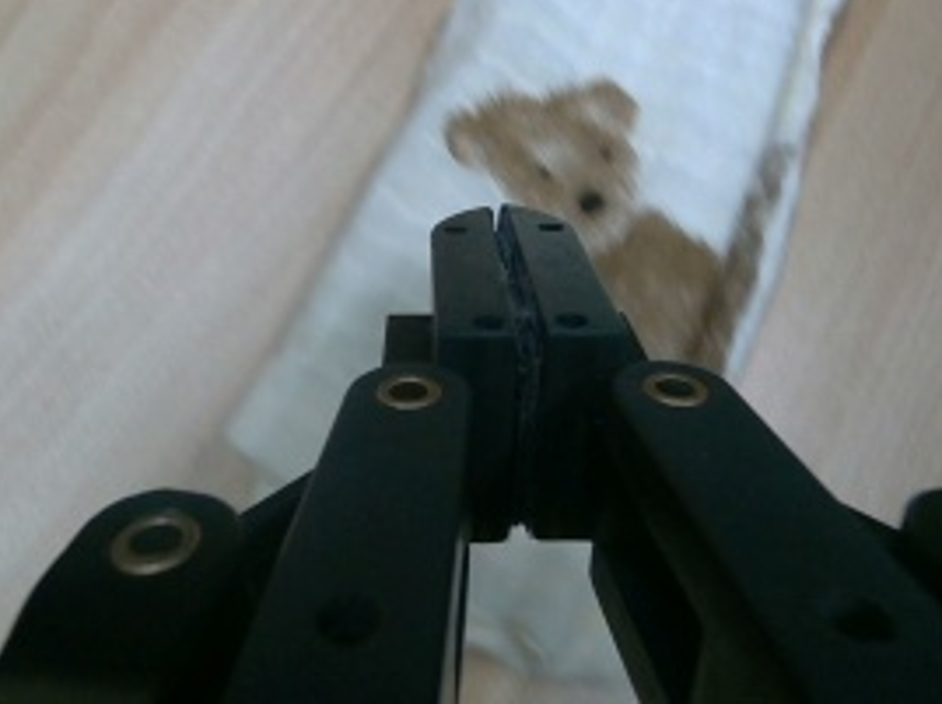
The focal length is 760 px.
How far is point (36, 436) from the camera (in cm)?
13.2
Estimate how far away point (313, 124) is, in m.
0.160
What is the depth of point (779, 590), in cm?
5.1
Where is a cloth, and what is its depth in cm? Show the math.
Position in the image: (618, 92)
Endpoints: (419, 95), (771, 284)
Apparent span = √((771 − 419)² + (284 − 95)²) = 400 px
Real span ≈ 8.4 cm
Depth = focal length × real span ÷ apparent span = 760 × 8.4 ÷ 400 = 16.0 cm
